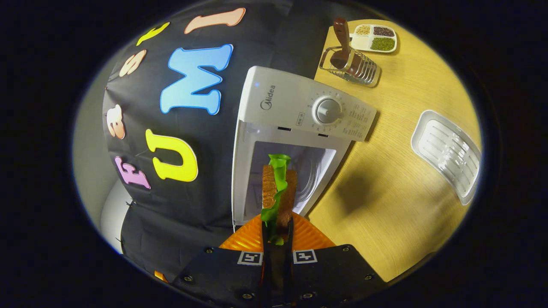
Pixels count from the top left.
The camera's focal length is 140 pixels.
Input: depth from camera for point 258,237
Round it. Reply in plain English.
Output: Close to 0.09 meters.
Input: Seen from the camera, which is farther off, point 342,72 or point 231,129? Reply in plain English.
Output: Point 231,129, I'd say.
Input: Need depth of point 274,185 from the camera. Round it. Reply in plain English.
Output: 0.13 meters or so.
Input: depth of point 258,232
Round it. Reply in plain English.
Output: 0.09 meters from the camera.
